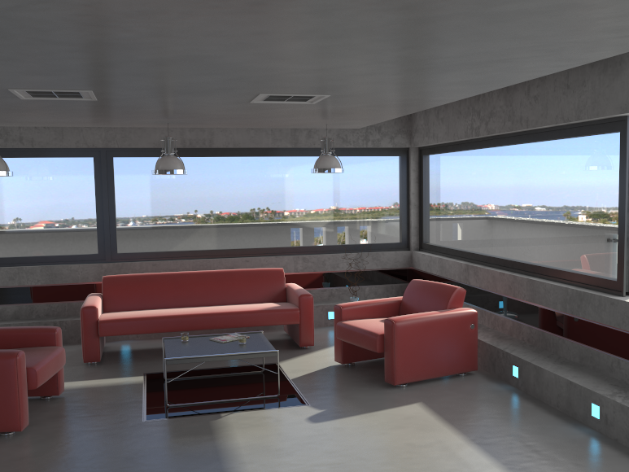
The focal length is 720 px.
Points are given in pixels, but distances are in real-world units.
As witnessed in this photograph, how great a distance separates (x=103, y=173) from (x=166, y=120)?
2225 millimetres

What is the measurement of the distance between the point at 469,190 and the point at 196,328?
3711 millimetres

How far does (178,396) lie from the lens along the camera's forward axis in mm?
6721

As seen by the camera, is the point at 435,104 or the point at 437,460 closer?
the point at 437,460

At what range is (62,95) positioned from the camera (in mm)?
5748

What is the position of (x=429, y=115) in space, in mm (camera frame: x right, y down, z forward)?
(1537, -1605, 9653)

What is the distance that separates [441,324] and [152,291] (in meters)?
3.71

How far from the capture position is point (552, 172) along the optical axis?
23.2ft

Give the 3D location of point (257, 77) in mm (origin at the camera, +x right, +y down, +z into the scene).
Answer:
(-373, -1040, 4796)

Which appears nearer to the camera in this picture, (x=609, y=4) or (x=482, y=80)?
(x=609, y=4)

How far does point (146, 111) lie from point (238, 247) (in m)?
3.55

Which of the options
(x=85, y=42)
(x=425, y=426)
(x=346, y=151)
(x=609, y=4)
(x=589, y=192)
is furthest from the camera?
(x=346, y=151)

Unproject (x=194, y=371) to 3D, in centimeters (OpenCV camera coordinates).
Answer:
(-127, 143, 764)

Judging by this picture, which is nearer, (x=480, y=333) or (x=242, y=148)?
(x=480, y=333)

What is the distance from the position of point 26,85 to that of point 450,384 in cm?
449

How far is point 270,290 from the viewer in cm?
914

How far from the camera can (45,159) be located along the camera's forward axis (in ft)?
30.9

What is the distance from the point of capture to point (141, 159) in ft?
31.8

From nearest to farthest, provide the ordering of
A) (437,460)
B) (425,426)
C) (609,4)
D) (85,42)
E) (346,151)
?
(609,4) < (85,42) < (437,460) < (425,426) < (346,151)

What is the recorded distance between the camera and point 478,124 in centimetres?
821

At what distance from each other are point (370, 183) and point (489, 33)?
22.8ft

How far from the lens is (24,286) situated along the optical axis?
9318 mm

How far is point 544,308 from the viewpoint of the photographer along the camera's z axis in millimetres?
6918
